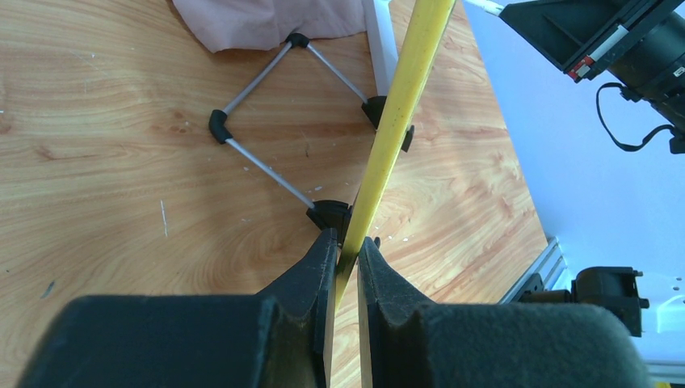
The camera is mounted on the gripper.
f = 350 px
**depth of the spot at pixel 561,15
A: 303 millimeters
B: 79 millimeters
C: 155 millimeters**
A: 303 millimeters

**From where this photo was taken, how far away is the spot at pixel 321,242?
A: 201 millimeters
B: 503 millimeters
C: 318 millimeters
D: 127 millimeters**
D: 127 millimeters

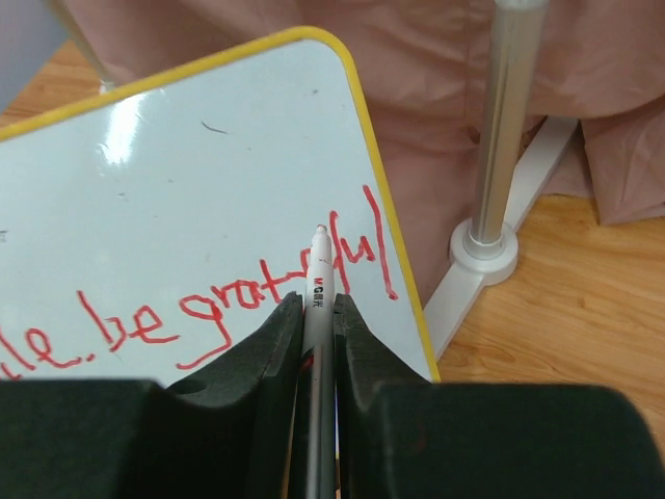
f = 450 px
**depth of the spot at pixel 80,44
A: 527 millimeters
B: 243 millimeters**
A: 527 millimeters

**From where this photo was taken, how far away is the spot at pixel 555,185?
A: 198 millimeters
B: 43 millimeters
C: 428 millimeters
D: 92 millimeters**
C: 428 millimeters

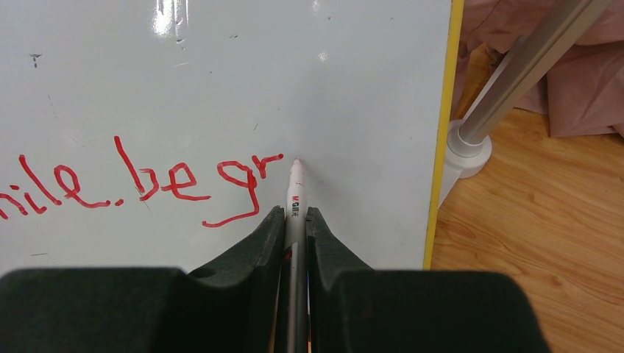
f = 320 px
**depth of the spot at pixel 338,59
A: 264 millimeters
B: 695 millimeters
C: 162 millimeters
D: 428 millimeters**
C: 162 millimeters

**From where this photo was taken, how far away is the spot at pixel 406,224?
A: 224 millimeters
B: 356 millimeters
C: 141 millimeters**
A: 224 millimeters

